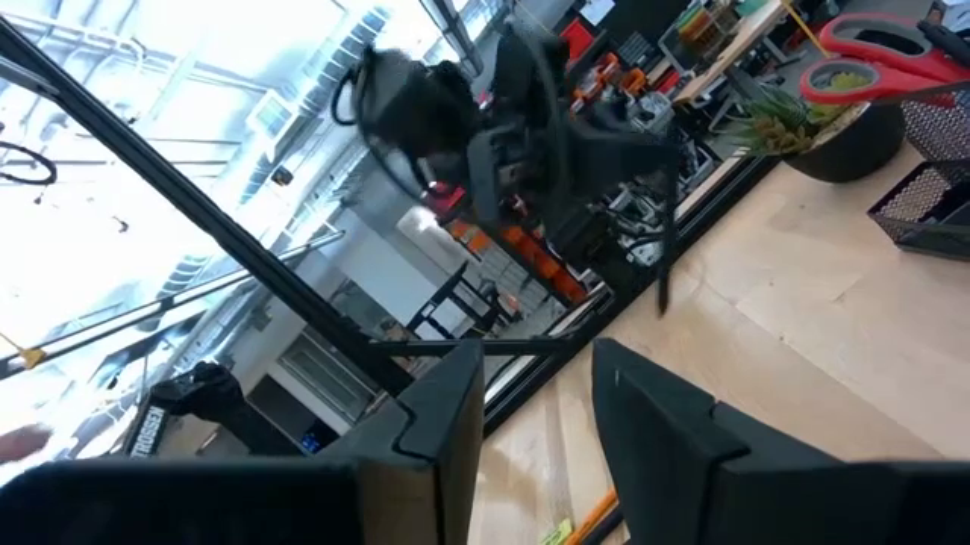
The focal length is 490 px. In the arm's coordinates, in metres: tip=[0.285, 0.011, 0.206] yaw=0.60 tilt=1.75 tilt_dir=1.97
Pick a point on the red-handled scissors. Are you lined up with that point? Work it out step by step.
Red-handled scissors: pixel (890, 53)
Spot straight below the gripper: below the image
Offset right in the image ≈ 0.286 m
Offset up in the image ≈ 0.231 m
Image right, in the arm's axes = (cos(yaw), sin(yaw)) = (cos(0.60), sin(0.60)) = (0.825, 0.565)
Image up, in the arm's axes = (-sin(yaw), cos(yaw)) = (-0.565, 0.825)
Move = offset right × image right + offset up × image up = 0.286 × (0.825, 0.565) + 0.231 × (-0.565, 0.825) = (0.105, 0.352) m
New position = tip + move = (0.285, 0.011) + (0.105, 0.352) = (0.390, 0.363) m
Length of the move = √(0.105² + 0.352²) = 0.367 m
Lined up (within 0.02 m)? 0.367 ≥ 0.02, so no
